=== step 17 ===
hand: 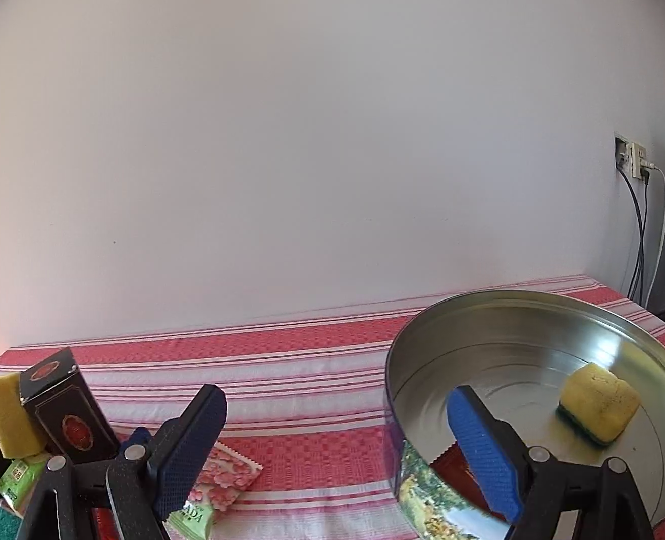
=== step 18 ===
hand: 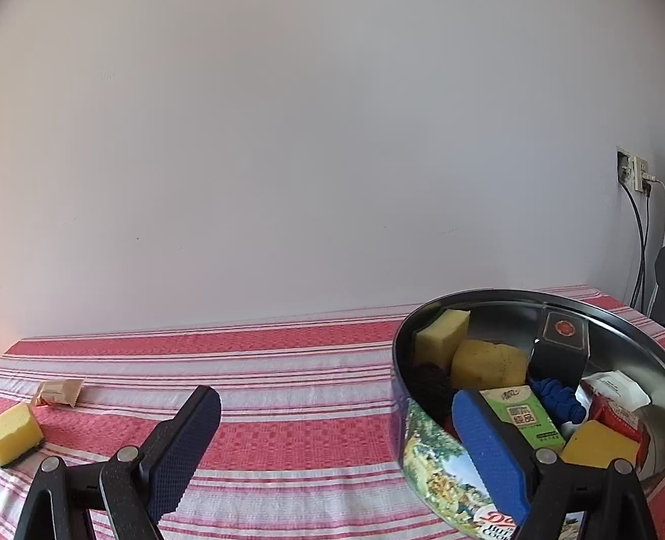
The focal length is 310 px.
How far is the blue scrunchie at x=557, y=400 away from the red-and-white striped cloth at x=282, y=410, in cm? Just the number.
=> 22.4
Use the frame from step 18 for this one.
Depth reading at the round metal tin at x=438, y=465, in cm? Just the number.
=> 13.1
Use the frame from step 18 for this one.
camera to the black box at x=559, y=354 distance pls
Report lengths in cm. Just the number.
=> 20.8
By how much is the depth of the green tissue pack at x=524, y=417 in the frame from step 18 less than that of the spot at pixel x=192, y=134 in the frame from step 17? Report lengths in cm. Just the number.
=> 13.9
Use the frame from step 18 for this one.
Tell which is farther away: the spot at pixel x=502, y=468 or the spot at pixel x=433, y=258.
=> spot at pixel x=433, y=258
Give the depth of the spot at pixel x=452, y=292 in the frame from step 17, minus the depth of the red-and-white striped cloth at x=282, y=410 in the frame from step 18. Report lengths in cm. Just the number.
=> 19.1
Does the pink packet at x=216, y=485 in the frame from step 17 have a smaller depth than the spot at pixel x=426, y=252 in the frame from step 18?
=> Yes
